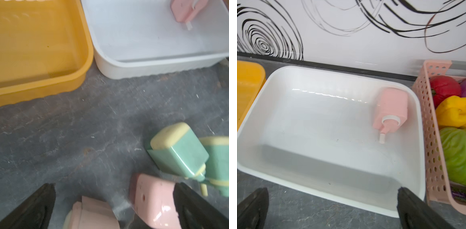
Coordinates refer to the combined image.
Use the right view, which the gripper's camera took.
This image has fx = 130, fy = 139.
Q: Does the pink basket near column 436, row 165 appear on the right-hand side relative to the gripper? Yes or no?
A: Yes
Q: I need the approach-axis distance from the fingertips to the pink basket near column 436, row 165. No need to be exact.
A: 12 cm
